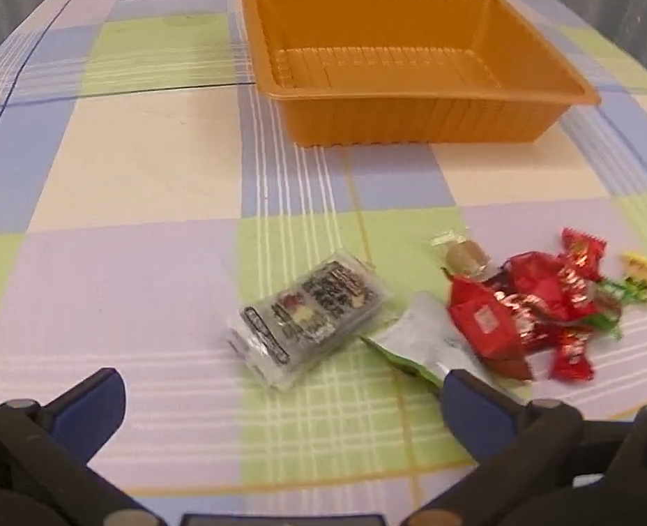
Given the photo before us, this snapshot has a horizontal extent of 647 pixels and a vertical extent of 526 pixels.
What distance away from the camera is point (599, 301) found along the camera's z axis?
0.288m

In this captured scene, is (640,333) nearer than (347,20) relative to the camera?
Yes

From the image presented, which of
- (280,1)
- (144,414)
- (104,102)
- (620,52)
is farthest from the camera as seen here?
(620,52)

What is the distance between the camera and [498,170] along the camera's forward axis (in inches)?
15.33

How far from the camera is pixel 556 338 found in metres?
0.269

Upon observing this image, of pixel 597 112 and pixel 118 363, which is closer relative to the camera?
pixel 118 363

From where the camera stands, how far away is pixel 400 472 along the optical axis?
229 millimetres

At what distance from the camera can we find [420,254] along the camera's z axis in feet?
1.064

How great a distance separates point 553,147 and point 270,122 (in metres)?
0.248

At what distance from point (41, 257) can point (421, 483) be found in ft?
0.849

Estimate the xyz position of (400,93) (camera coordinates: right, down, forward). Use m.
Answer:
(0.053, -0.113, 0.335)

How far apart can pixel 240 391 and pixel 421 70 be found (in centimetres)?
36.9

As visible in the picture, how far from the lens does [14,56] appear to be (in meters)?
0.474

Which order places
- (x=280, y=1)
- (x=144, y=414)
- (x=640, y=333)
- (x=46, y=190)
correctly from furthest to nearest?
(x=280, y=1)
(x=46, y=190)
(x=640, y=333)
(x=144, y=414)

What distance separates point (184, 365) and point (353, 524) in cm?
21.2

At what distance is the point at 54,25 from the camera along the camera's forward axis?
1.746ft

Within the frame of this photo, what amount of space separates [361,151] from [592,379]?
234 mm

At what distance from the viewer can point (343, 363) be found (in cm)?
26.8

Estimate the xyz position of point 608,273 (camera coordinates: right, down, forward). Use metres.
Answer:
(0.199, 0.009, 0.324)

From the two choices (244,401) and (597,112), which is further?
(597,112)

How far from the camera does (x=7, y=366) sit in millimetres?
243

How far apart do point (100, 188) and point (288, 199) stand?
13.5 centimetres

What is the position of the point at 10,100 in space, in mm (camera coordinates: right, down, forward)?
(-298, -156, 416)
